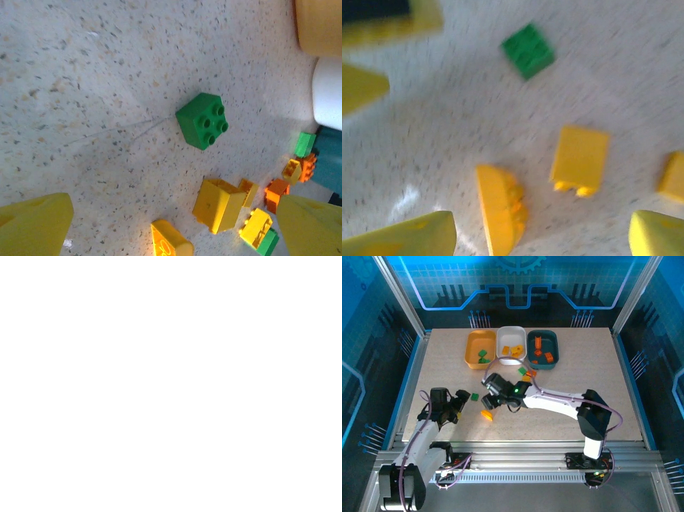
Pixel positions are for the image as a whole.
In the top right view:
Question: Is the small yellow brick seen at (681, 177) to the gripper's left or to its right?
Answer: right

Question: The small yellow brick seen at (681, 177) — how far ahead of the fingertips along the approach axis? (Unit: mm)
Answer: 81

